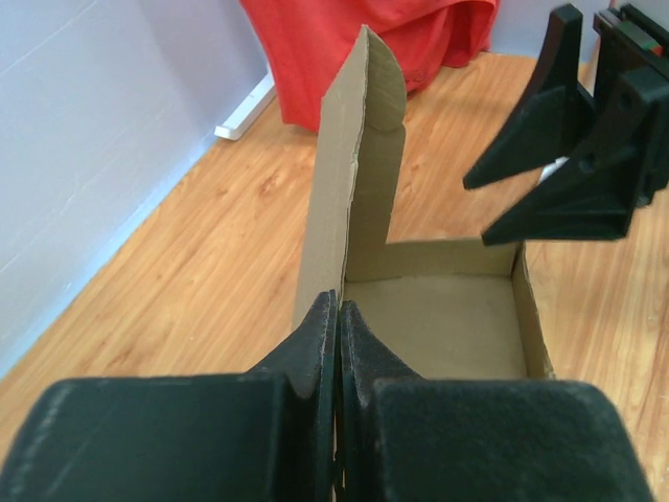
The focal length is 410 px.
Distance of point (410, 120) from camera < 40 cm? Answer yes or no. -> No.
Using depth, how far is point (652, 392) from point (420, 142)? [centimetres] Tell me briefly. -> Estimated: 38.5 cm.
Estimate the camera's range to point (143, 41). [centimetres] Tell me briefly. -> Roughly 53.9 cm from the viewpoint.
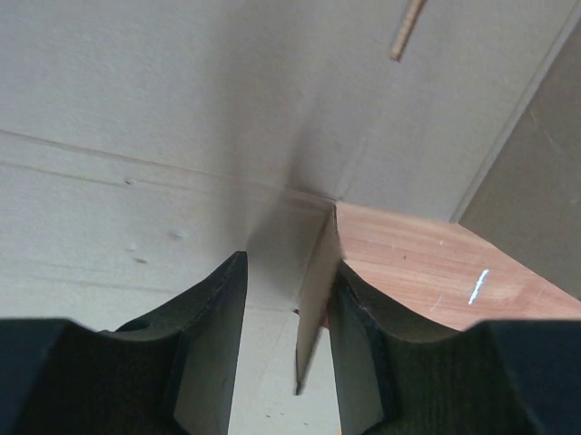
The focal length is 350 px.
Distance of point (530, 275) from camera < 53 cm? Answer yes or no. -> Yes.
Using depth, how far is point (178, 303) from point (342, 108)? [centimetres] Tell me briefly. -> Estimated: 9.4 cm.
Estimate the camera's range to point (128, 317). [centimetres] Tell me briefly. -> Roughly 16.7 cm from the viewpoint.
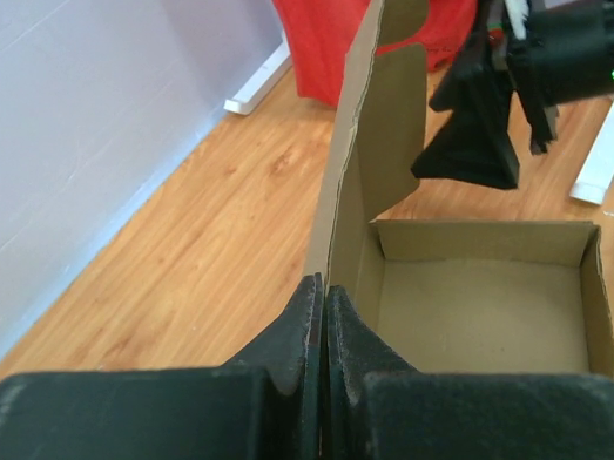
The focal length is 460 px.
Distance of point (243, 333) from camera < 30 cm? Answer yes or no. -> No.
Using depth, how far is point (494, 265) from point (452, 237)? [centimetres] Tell me briefly. -> Estimated: 5.3 cm.
Estimate the camera's range to point (498, 212). [centimetres] Tell me briefly. -> Roughly 46.8 cm from the viewpoint.
